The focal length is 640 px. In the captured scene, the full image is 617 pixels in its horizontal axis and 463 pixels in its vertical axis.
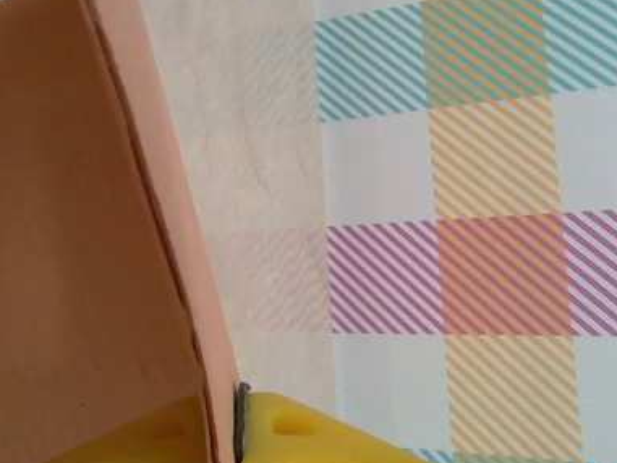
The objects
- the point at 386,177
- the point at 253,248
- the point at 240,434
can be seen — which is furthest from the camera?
the point at 386,177

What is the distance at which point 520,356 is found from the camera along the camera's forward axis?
1.613 feet

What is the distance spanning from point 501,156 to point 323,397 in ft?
0.727

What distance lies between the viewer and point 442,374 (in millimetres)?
507

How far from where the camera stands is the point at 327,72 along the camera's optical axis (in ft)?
1.747

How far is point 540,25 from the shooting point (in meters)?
0.487

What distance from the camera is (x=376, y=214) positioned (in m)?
0.521

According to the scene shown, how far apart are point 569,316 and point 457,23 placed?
0.233 m

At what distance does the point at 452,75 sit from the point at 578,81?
0.287 ft

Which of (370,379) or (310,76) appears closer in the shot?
(310,76)

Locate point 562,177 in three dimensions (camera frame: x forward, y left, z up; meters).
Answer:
(0.483, -0.181, 0.040)

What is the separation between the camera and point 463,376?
0.503 meters

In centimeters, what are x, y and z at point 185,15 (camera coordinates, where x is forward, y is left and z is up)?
(29.8, 6.0, 10.5)

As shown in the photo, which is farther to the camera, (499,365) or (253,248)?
(499,365)

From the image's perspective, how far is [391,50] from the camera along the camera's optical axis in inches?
20.36

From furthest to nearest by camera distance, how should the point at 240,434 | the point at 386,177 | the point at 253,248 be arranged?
the point at 386,177 → the point at 253,248 → the point at 240,434

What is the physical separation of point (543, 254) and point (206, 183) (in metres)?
0.283

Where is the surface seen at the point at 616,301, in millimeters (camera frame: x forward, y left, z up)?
(474, -211, -48)

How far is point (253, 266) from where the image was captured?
0.361m

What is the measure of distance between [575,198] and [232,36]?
0.916 feet

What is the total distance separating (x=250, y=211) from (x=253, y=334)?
6.8 cm

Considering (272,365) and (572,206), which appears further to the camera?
(572,206)

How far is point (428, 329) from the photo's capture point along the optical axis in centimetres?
51.0
